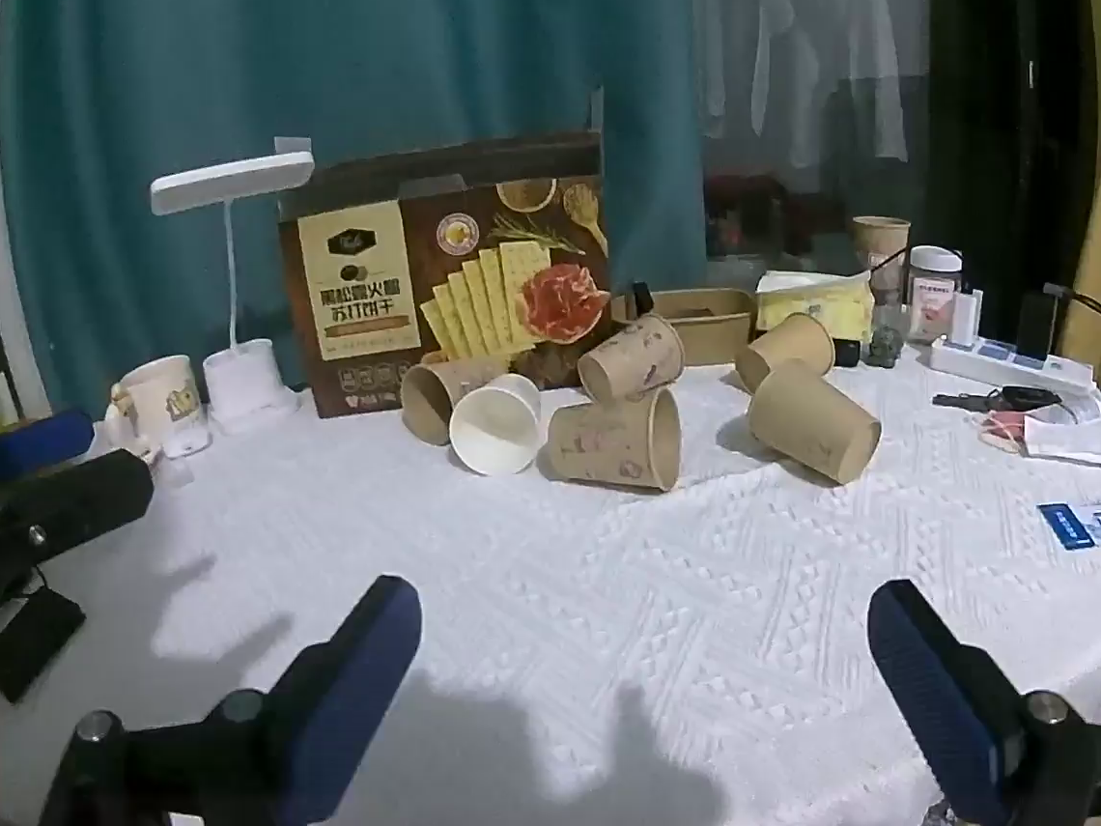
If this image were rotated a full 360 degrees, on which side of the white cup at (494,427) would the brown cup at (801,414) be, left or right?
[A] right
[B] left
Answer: A
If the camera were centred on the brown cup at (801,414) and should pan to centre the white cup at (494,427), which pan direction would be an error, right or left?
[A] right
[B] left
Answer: A
